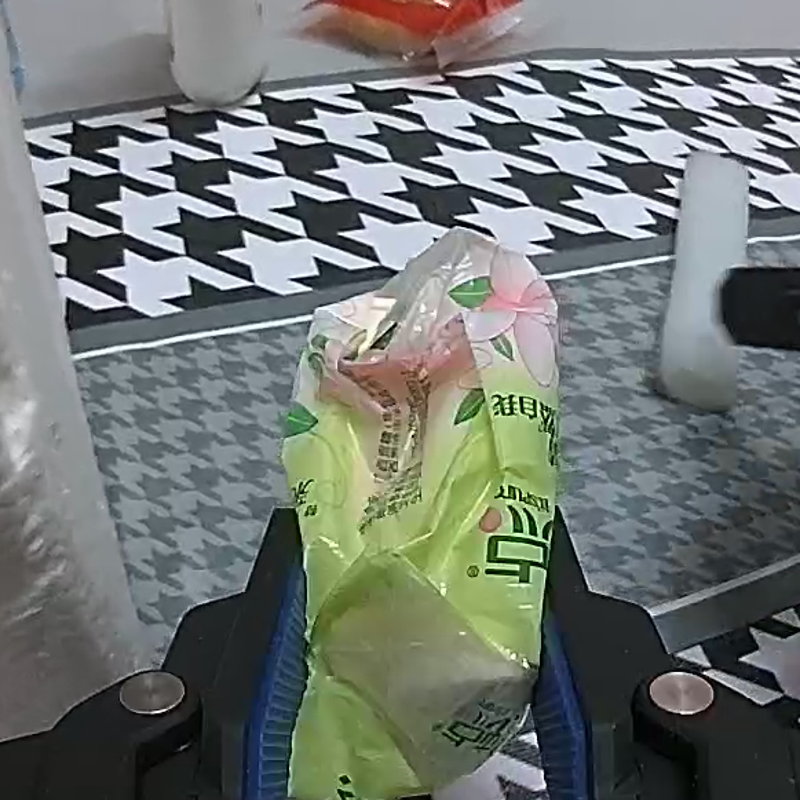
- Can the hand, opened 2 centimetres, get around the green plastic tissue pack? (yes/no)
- No.
